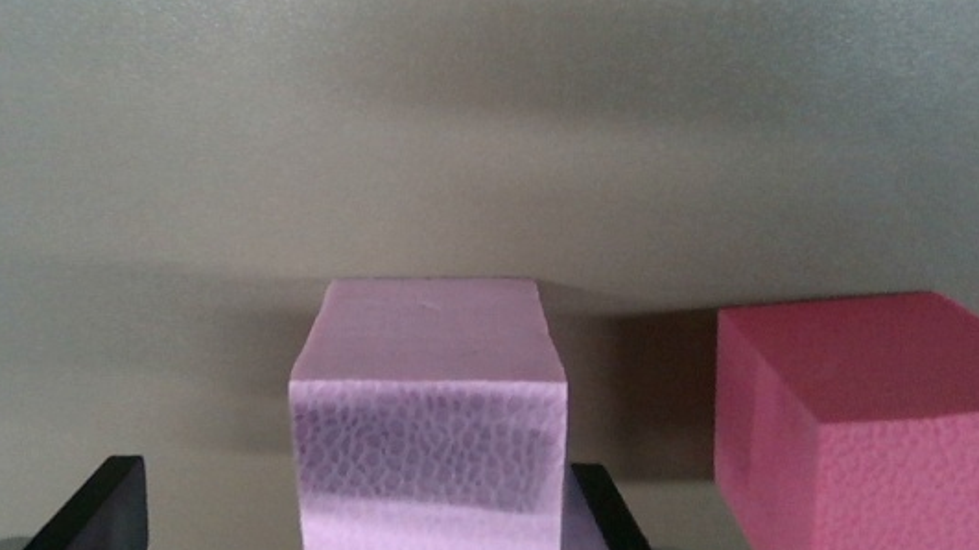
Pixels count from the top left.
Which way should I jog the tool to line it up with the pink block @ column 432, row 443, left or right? right
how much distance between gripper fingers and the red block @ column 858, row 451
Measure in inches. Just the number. 4.3
